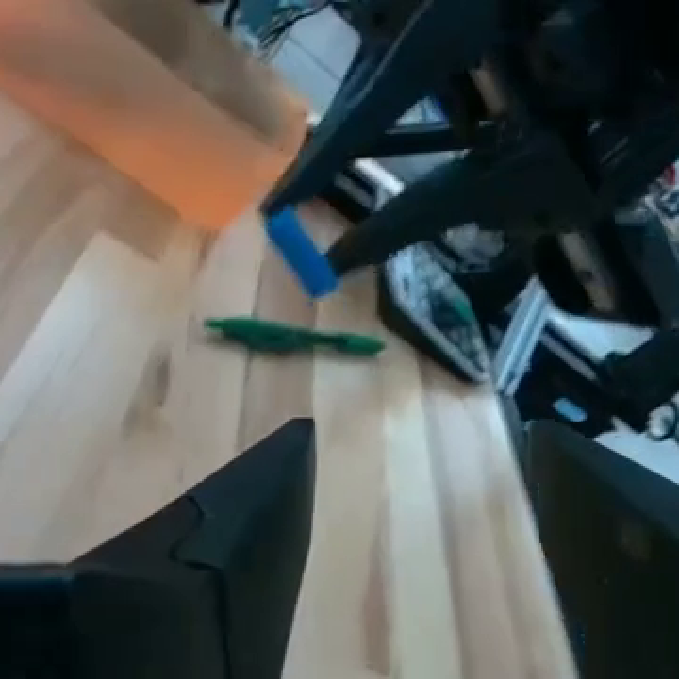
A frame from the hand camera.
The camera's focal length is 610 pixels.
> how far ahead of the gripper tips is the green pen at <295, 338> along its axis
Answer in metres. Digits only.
0.232
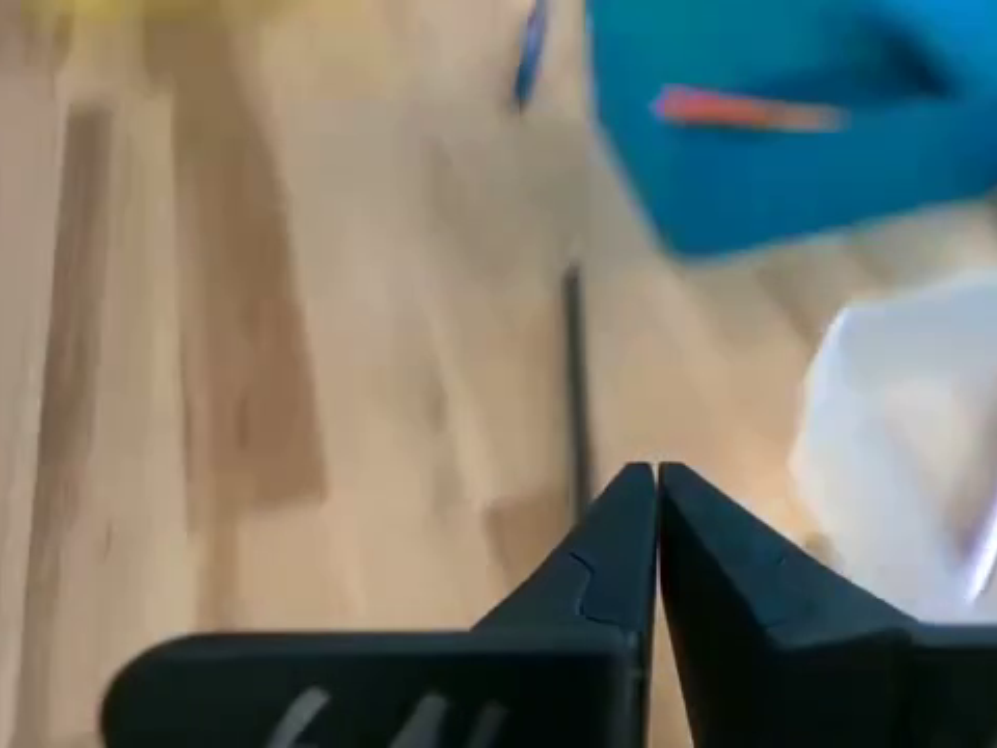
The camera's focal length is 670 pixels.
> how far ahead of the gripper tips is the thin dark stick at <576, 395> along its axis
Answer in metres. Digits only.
0.126
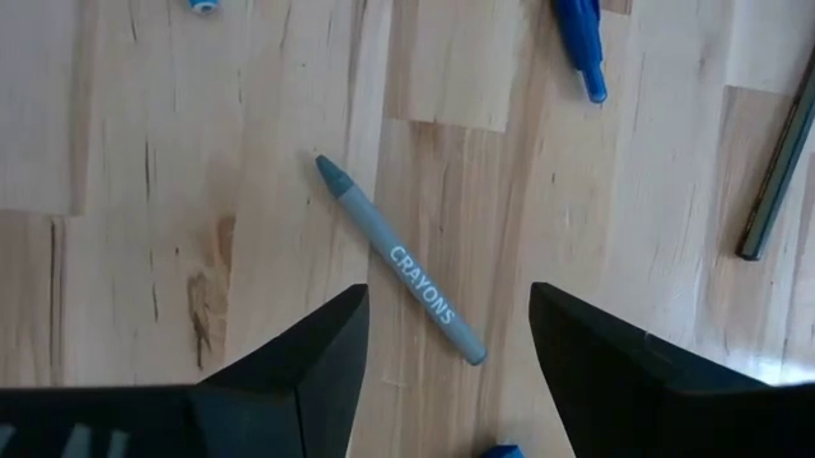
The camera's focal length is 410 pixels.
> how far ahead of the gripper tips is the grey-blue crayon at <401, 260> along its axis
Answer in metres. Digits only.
0.031
